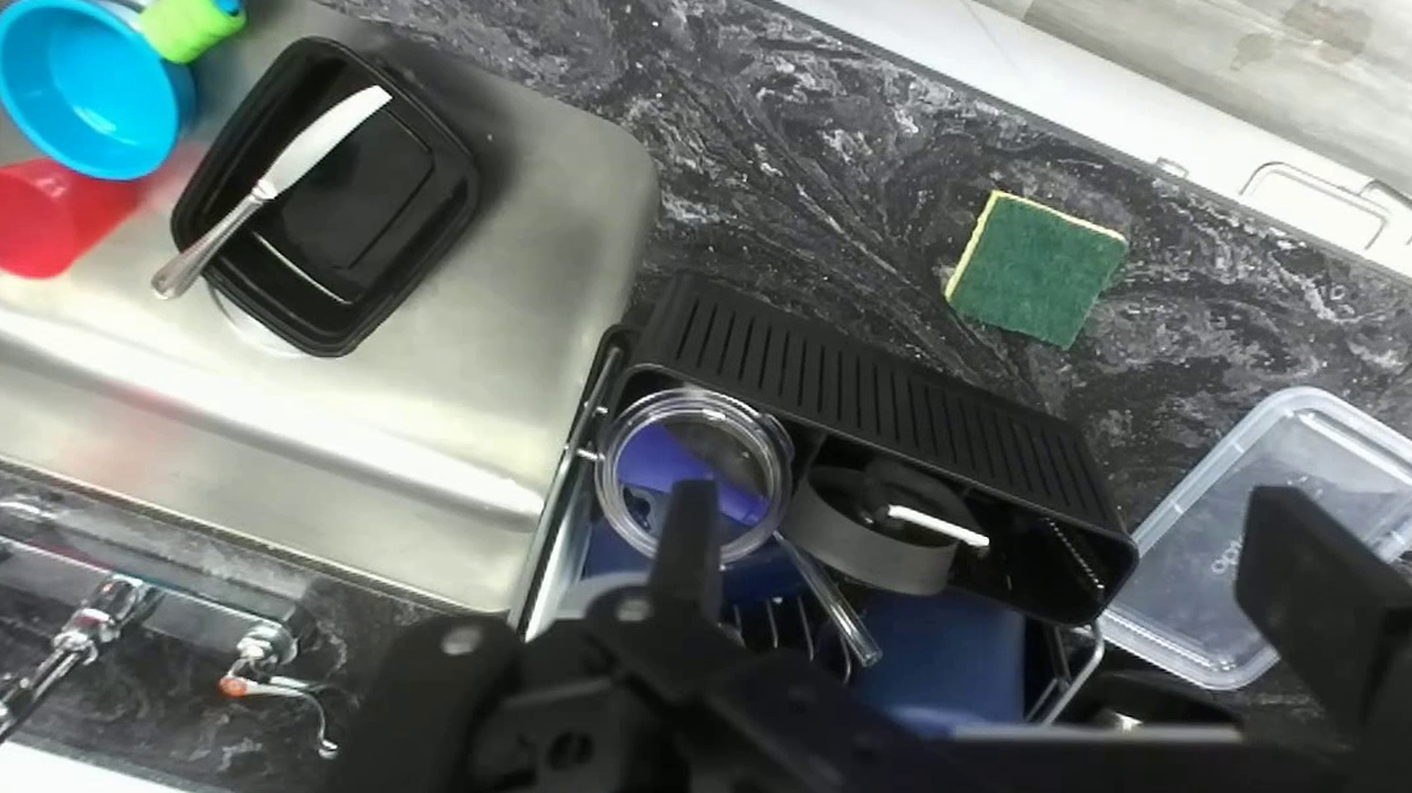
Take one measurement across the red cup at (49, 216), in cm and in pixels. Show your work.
True size ≈ 8.1 cm
Edges: (36, 279), (60, 166)
Size in pixels = sqrt((60 - 36)^2 + (279 - 166)^2) = 116 px
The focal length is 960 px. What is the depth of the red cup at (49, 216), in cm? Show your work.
Distance = focal length * true size / size in pixels = 960 * 8.1 / 116 = 67.0 cm
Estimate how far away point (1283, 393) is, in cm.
59.7
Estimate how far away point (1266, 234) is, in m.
0.552
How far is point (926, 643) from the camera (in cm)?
52.8
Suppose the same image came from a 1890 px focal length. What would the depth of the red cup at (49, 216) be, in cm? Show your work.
Distance = focal length * true size / size in pixels = 1890 * 8.1 / 116 = 132.0 cm
